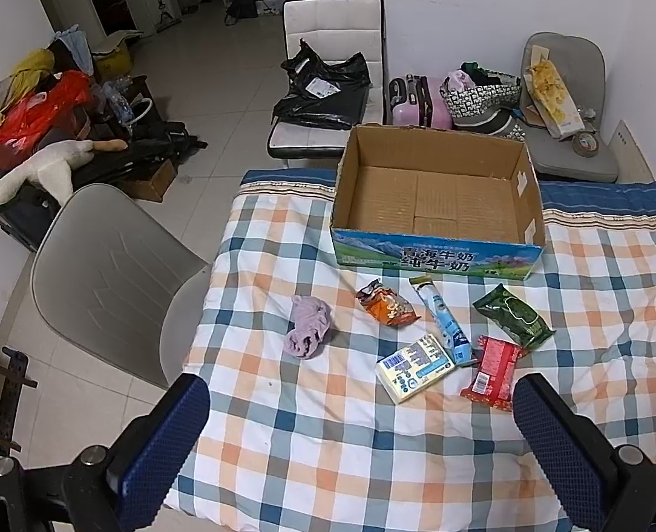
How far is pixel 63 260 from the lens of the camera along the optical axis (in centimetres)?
65.4

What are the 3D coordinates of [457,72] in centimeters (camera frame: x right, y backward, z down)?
(47.7, -120.6, -73.8)

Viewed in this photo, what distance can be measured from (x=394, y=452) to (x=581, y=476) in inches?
16.89

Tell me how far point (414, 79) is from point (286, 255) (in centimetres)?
105.5

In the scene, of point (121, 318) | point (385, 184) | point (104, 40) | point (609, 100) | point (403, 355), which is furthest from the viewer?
point (104, 40)

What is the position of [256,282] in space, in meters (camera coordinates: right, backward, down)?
(-0.121, -0.621, 0.027)

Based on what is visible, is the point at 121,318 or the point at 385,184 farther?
the point at 121,318

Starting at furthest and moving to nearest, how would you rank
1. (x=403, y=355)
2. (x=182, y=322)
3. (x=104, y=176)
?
(x=104, y=176)
(x=182, y=322)
(x=403, y=355)

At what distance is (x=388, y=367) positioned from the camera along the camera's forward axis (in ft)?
1.57

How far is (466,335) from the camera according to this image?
533 mm

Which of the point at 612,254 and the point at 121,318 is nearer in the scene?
the point at 612,254

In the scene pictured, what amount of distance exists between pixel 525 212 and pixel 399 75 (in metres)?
1.07

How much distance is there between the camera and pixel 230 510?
1.423ft

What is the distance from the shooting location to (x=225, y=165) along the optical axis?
190.7cm

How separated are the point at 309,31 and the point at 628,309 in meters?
1.39

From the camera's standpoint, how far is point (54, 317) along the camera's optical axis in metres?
0.62

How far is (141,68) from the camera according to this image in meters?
2.91

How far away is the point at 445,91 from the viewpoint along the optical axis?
1.19 meters

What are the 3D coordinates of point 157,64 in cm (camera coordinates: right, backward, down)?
(-164.9, -287.4, -188.7)

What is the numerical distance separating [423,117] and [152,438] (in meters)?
1.35

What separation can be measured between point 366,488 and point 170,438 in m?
0.43

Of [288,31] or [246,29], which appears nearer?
[288,31]

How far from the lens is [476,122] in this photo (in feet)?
3.75
